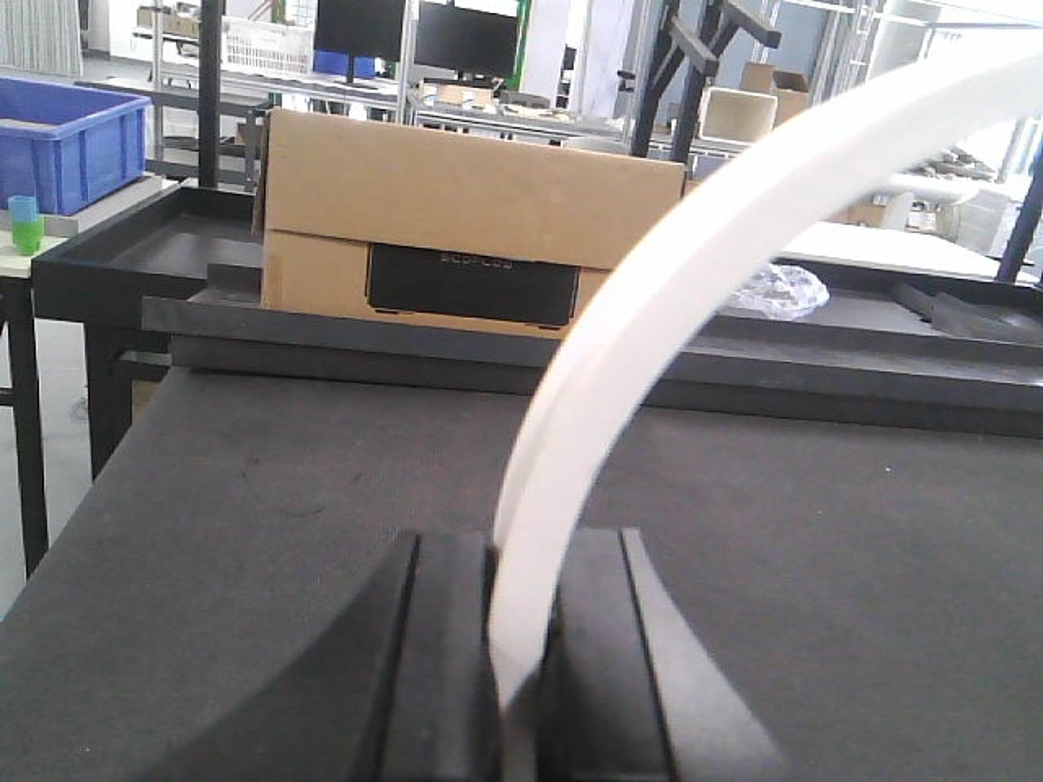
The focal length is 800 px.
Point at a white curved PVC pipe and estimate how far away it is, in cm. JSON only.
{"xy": [841, 147], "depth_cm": 8.4}
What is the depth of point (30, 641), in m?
0.51
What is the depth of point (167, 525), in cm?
63.5
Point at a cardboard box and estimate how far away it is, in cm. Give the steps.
Position in the image: (396, 224)
Opposite edges: (455, 325), (478, 140)
Span in the image = sqrt((478 - 455)^2 + (325 - 140)^2) = 186 px
Real span: about 20.6 cm
Depth = focal length * real span / span in the image = 800 * 20.6 / 186 = 88.6 cm
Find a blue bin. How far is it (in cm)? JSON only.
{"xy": [70, 139], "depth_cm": 133.1}
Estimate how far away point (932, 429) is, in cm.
103.3
